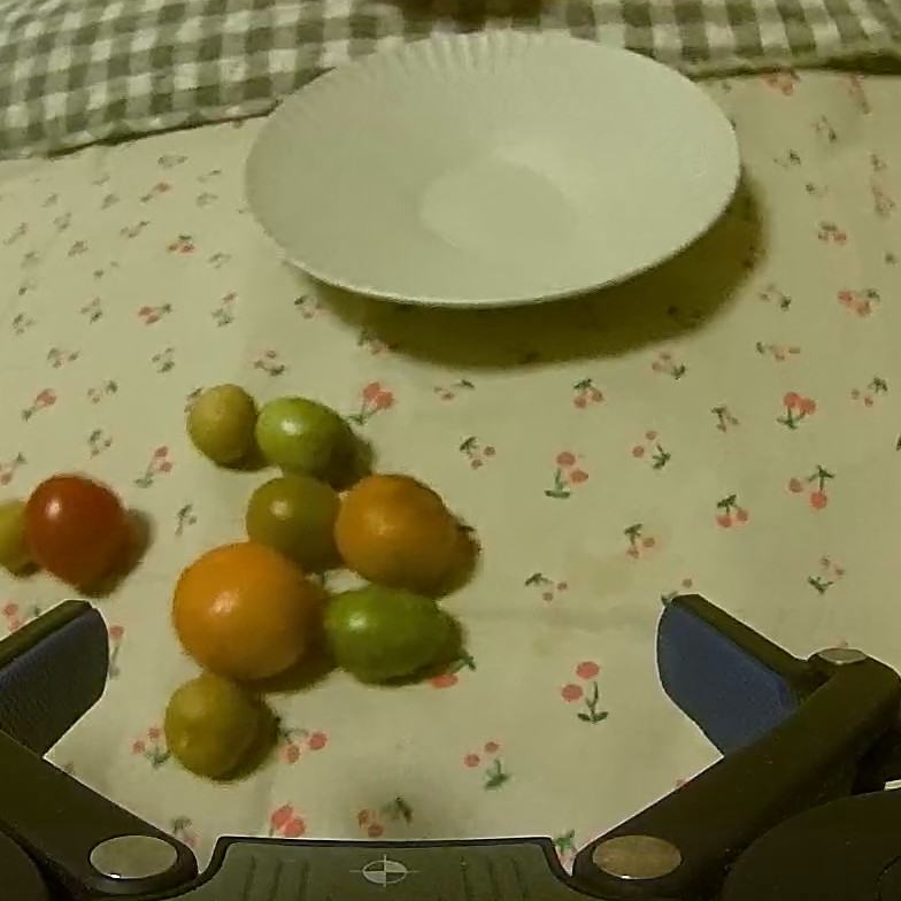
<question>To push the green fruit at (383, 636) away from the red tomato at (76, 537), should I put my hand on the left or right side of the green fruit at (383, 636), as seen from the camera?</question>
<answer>left</answer>
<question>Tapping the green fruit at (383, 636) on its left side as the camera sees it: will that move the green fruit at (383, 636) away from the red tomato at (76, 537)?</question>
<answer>yes</answer>
